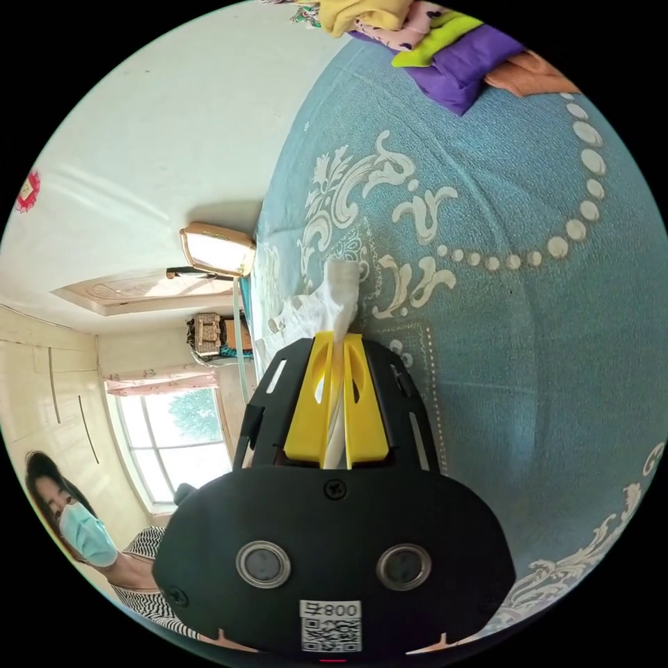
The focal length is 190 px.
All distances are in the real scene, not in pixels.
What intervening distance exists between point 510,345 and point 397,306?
83 millimetres

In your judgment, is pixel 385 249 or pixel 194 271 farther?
pixel 194 271

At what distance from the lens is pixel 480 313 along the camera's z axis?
0.085 metres

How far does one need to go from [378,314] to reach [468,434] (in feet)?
0.367

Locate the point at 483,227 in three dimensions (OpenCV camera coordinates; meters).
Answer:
(0.078, -0.060, 0.075)

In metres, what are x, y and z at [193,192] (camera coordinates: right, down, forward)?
(-0.472, -0.486, 0.421)

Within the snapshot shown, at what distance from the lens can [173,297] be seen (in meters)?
1.500

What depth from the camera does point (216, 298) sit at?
1.770m

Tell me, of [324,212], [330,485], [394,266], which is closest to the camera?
[330,485]

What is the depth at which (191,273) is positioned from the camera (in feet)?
3.177

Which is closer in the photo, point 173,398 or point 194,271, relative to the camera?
point 194,271

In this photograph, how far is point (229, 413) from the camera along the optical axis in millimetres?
2647

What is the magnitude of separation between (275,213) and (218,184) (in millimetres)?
276

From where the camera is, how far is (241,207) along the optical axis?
22.54 inches

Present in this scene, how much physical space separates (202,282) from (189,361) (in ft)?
5.274

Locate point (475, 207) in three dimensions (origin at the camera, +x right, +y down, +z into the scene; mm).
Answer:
(77, -73, 75)

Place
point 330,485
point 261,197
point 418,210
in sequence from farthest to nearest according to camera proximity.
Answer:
point 261,197 > point 418,210 > point 330,485

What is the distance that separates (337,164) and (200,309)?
218.7 cm

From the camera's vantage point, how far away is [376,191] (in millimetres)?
139

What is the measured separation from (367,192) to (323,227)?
0.089m

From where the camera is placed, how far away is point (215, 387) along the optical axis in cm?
248.7

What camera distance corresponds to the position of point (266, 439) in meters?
0.062

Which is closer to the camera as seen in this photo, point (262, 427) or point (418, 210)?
point (262, 427)
